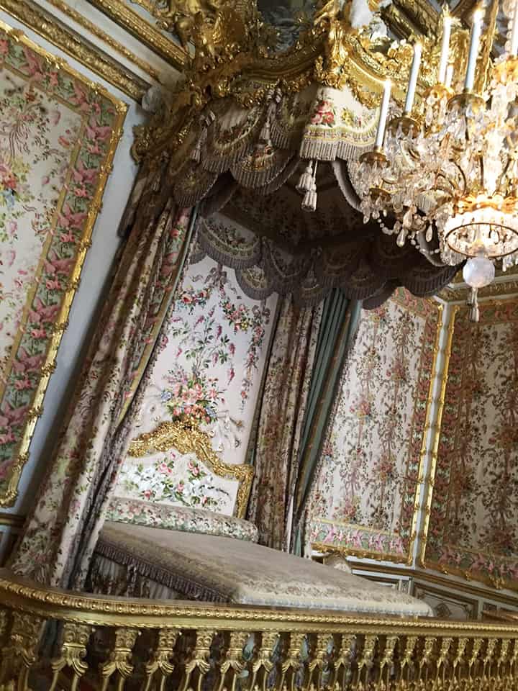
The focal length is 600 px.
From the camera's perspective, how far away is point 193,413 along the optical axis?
3812mm

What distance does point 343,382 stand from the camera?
4.12 metres

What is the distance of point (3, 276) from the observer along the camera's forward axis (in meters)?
2.97

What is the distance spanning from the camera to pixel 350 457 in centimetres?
486

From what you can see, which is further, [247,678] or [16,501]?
[16,501]

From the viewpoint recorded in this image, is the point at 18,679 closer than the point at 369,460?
Yes

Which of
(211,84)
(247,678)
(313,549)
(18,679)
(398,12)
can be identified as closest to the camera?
(18,679)

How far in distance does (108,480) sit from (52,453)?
13.8 inches

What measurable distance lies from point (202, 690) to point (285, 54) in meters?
2.57

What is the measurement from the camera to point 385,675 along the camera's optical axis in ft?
6.67

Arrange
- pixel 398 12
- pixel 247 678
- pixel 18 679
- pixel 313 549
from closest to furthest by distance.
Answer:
pixel 18 679 → pixel 247 678 → pixel 398 12 → pixel 313 549

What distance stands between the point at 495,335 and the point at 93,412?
3.79 metres

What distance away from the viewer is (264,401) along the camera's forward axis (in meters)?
4.08

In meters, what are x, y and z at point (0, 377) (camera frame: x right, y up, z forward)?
(-1.26, -0.16, 2.94)

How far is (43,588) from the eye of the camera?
1448 mm

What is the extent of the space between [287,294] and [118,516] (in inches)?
73.0

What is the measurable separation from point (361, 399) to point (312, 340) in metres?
1.16

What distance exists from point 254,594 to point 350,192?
167 cm

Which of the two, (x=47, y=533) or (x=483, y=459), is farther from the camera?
(x=483, y=459)

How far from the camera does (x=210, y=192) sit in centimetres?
311

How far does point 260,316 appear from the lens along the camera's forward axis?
4.21m

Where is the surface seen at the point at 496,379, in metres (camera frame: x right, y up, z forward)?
(2.04, -0.29, 5.18)

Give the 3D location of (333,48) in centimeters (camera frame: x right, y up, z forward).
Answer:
(31, 122, 248)
